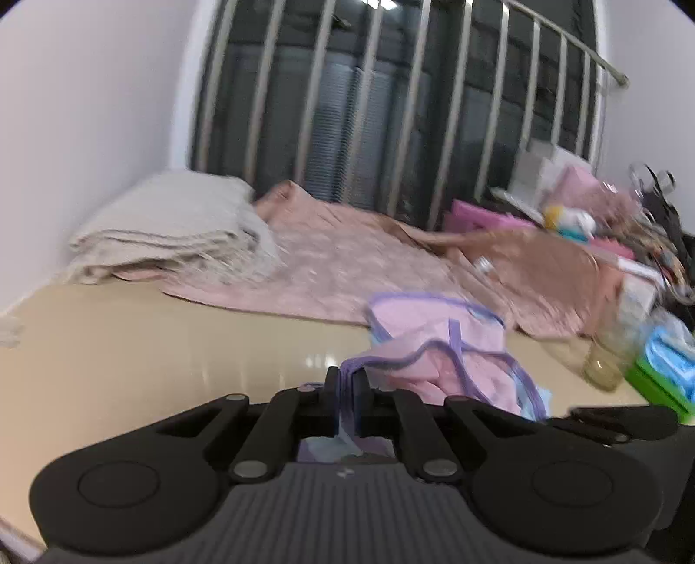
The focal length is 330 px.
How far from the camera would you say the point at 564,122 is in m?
0.864

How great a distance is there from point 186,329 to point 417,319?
0.926 feet

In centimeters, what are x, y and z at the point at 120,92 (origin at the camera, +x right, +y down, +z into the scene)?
(-45.8, -41.2, 44.0)

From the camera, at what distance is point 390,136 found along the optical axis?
0.863m

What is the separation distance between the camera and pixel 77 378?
21.1cm

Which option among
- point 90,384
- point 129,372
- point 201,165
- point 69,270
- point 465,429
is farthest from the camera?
point 201,165

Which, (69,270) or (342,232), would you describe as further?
(342,232)

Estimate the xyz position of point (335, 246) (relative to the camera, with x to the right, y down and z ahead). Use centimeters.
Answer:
(-2.6, -10.2, 67.8)

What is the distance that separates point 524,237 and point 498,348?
368mm

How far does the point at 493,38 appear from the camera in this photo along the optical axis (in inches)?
28.66

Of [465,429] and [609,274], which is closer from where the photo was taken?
[465,429]

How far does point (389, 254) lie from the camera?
26.92 inches

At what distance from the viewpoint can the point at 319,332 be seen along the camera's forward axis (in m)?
0.367

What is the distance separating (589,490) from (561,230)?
665mm

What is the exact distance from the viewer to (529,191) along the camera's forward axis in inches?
30.68

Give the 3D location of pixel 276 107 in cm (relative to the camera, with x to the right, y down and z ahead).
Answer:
(-19.4, -51.6, 77.5)

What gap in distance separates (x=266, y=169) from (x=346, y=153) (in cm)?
22.4

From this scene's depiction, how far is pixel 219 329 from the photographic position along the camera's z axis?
0.335 meters

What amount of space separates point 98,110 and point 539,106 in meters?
1.233

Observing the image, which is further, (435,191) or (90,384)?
(435,191)

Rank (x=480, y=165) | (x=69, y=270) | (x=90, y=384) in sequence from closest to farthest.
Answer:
1. (x=90, y=384)
2. (x=69, y=270)
3. (x=480, y=165)

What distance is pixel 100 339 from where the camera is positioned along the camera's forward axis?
0.888ft

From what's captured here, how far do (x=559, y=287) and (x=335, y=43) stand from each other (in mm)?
846
